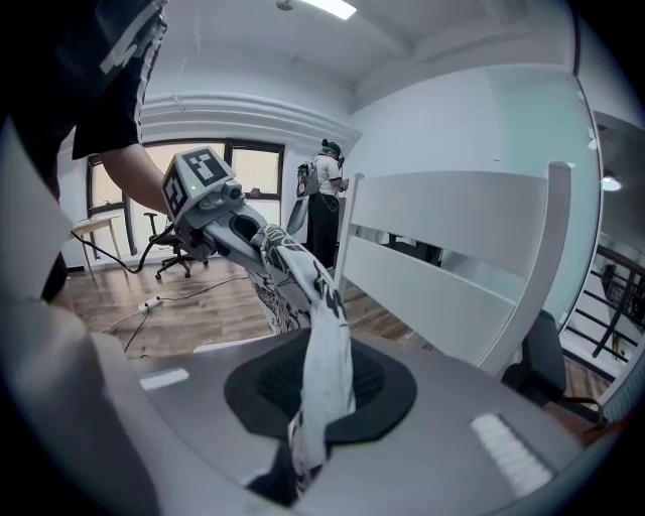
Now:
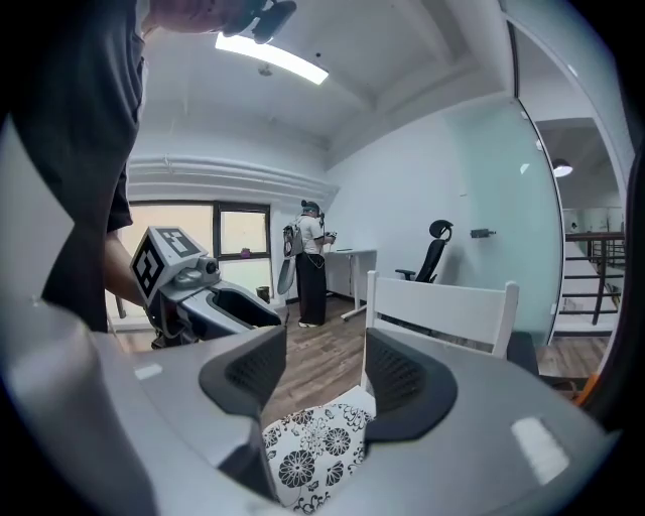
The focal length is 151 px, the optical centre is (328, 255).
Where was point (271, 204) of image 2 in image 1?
[286, 143]
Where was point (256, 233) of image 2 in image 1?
[268, 173]
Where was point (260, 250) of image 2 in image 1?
[270, 191]
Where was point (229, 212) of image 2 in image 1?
[241, 149]
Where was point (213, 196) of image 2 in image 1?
[225, 133]
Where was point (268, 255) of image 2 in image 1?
[278, 197]
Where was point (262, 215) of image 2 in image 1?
[275, 155]
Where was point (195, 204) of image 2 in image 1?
[206, 141]
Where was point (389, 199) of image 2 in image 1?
[414, 150]
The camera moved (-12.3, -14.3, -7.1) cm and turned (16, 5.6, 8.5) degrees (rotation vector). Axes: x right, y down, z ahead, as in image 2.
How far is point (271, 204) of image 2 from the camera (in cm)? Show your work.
In image 1: (286, 143)
Lens distortion: too large to triangulate
Estimated depth ≈ 245.2 cm
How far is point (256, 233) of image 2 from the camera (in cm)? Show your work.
In image 1: (268, 173)
Lens distortion: too large to triangulate
Estimated depth ≈ 244.4 cm
